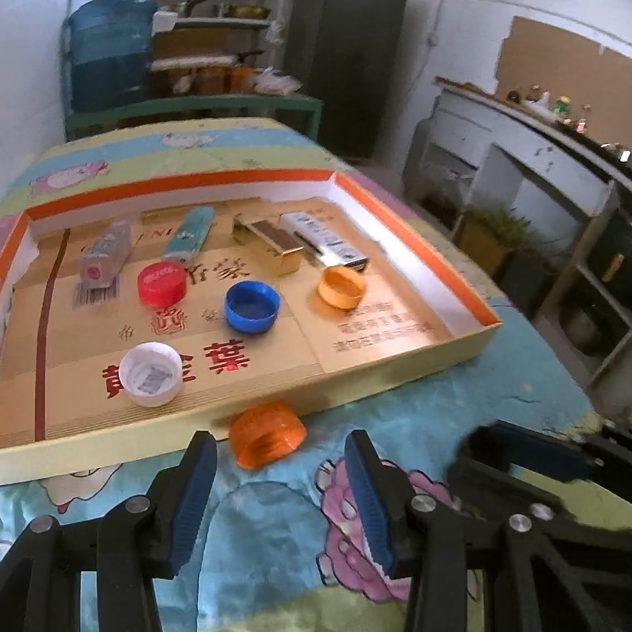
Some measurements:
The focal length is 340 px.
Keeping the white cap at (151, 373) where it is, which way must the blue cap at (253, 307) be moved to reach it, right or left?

left

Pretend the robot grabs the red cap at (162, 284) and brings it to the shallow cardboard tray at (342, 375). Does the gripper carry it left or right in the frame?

right

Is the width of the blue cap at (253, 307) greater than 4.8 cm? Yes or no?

no

